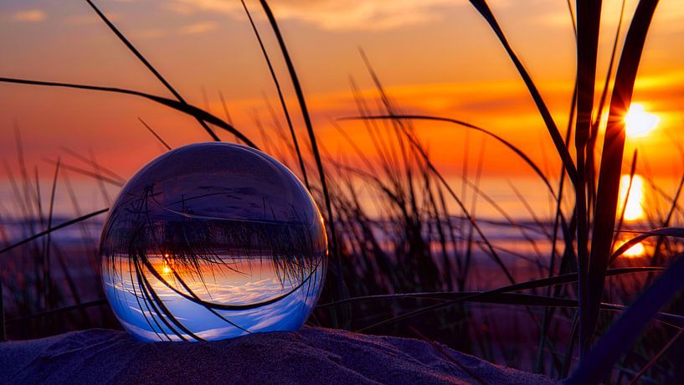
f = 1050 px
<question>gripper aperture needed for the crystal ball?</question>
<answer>3.2 inches</answer>
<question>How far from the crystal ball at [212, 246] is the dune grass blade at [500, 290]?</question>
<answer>4.2 inches</answer>
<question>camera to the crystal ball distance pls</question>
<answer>14.9 inches</answer>
